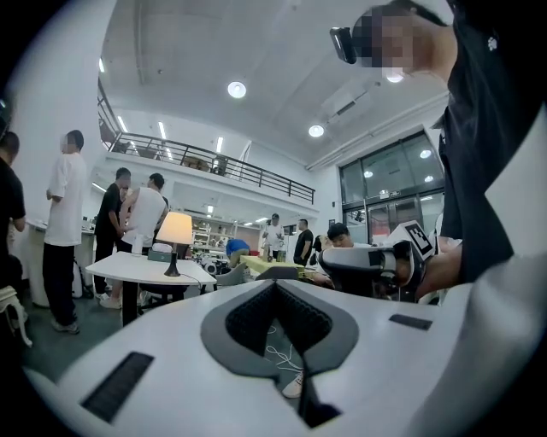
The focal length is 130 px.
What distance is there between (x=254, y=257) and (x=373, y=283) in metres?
2.307

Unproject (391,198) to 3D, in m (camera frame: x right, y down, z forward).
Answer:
(3.416, -0.617, 3.027)

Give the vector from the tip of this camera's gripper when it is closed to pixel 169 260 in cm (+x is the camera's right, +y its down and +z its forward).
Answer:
(-85.0, 28.1, 74.3)

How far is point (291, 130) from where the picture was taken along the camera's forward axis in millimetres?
4507

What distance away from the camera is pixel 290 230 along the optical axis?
6802 millimetres

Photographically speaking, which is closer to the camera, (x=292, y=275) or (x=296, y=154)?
(x=292, y=275)

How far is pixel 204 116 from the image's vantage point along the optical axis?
359.9 centimetres

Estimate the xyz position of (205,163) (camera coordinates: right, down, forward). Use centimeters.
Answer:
(-218.3, -178.2, 365.3)

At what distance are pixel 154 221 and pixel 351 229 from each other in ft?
16.523

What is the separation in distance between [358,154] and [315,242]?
3.622m

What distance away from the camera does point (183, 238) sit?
0.606 m

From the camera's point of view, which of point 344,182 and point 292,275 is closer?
point 292,275

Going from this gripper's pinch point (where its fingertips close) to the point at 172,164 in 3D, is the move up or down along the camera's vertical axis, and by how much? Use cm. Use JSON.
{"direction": "up", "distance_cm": 156.2}

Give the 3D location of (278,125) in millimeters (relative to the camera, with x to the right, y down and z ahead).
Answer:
(147, -3615, 4365)

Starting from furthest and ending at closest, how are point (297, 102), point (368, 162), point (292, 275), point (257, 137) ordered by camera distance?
point (257, 137) > point (368, 162) > point (297, 102) > point (292, 275)

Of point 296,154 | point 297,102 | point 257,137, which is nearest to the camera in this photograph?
point 297,102

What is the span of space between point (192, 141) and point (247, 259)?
5.848 metres

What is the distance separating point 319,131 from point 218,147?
14.358ft

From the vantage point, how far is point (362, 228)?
377.3cm

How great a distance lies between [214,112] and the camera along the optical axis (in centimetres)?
353.6

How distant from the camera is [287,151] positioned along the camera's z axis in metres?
5.258

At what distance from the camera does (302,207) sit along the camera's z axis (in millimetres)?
4881

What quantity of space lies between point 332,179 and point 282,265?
14.254 ft

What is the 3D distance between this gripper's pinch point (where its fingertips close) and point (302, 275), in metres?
1.841

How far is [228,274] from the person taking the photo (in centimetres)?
124.8

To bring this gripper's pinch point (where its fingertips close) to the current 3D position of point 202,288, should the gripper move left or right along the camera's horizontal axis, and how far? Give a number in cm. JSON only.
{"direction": "left", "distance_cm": 74.8}
